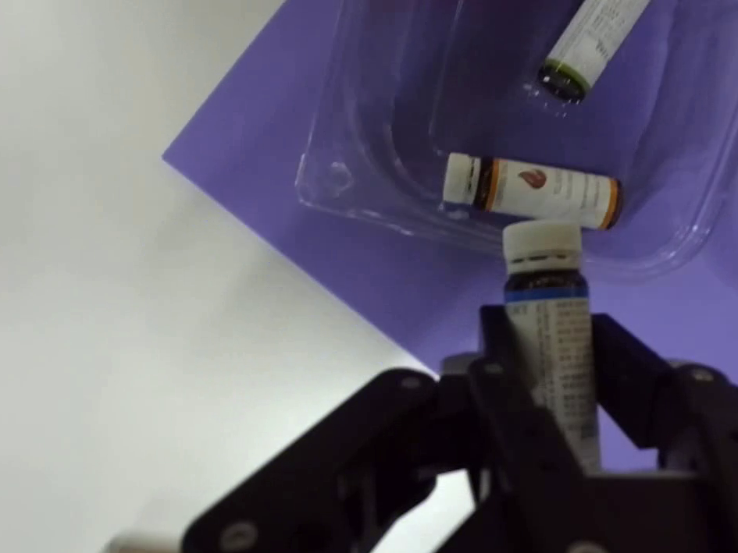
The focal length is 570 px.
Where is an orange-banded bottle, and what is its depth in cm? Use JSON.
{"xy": [550, 190], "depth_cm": 24.8}
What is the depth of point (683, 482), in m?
0.094
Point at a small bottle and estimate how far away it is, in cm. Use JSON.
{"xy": [546, 250], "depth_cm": 16.2}
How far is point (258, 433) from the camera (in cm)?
27.7
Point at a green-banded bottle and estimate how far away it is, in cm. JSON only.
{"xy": [594, 43], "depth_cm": 24.9}
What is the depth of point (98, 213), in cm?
26.3
